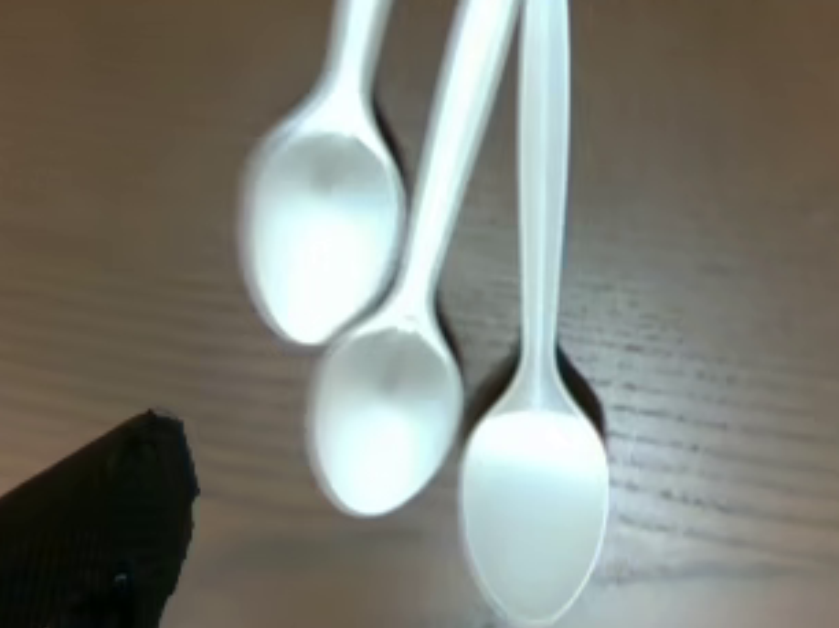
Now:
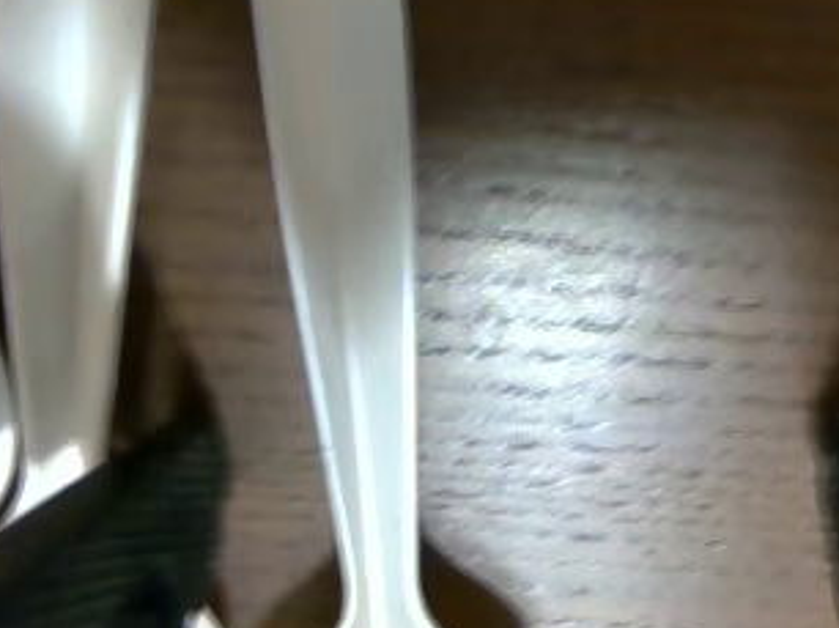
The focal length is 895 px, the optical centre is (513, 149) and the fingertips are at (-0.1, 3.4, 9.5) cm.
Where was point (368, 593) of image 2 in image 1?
[532, 361]
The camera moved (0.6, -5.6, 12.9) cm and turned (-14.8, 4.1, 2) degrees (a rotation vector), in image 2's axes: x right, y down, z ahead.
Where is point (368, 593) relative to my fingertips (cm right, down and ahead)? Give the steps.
In image 1: (532, 361)
Lens distortion: small
Without the rotation = (532, 361) rotated by (14.8, -4.1, -2) degrees = (471, 126)
Disparity in y = 126 − 593 = -467 px
Pixels from centre = 126 − 149 = -23 px
Depth = (focal length × move down − pixels from centre × move ahead) ÷ disparity = (895 × (-5.6) − (-23) × 12.9) ÷ (-467) = (-5012 − (-296.7)) ÷ (-467) = -4715.3 ÷ (-467) = 10.1 cm
Right of the camera = (x − centre x) × depth ÷ focal length = (368 − 513) × 10.1 ÷ 895 = -1.6 cm
Down from the camera = (y − centre y) × depth ÷ focal length = (593 − 149) × 10.1 ÷ 895 = 5.0 cm
Offset = (right, down, depth) − fingertips = (-1.6, 5.0, 10.1) − (-0.1, 3.4, 9.5) = (-1.5, 1.6, 0.6) cm
If I closed now, would that point be between the fingertips? maybe
